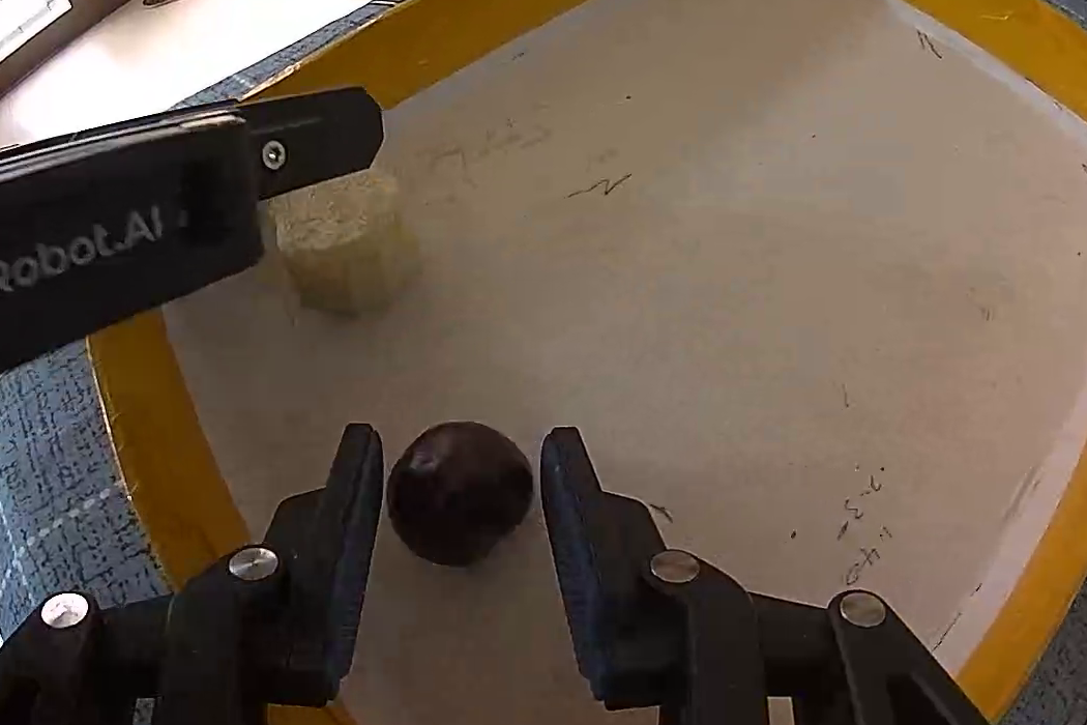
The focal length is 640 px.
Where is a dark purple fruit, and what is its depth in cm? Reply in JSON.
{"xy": [459, 494], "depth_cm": 11.4}
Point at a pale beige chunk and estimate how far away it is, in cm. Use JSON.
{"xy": [350, 243], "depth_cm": 15.0}
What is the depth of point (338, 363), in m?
0.166
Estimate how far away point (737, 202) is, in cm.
17.1
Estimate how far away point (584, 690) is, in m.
0.109
